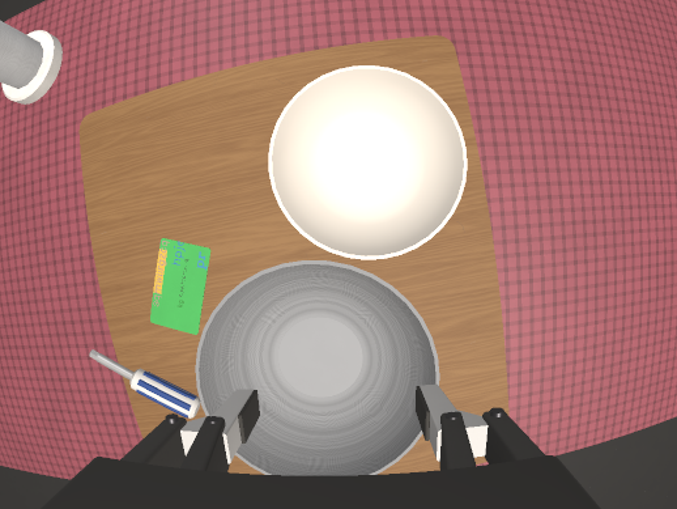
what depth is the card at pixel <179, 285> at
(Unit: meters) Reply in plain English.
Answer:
The camera sees the card at pixel <179, 285> at a depth of 0.372 m.
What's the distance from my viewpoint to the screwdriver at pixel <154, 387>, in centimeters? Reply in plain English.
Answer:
Measured from the camera, the screwdriver at pixel <154, 387> is 35.7 cm away.
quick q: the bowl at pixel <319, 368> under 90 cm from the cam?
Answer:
yes
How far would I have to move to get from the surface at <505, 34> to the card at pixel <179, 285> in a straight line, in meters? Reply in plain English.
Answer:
A string stretched from the surface at <505, 34> to the card at pixel <179, 285> would measure 0.413 m.
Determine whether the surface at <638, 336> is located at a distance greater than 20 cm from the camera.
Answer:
yes
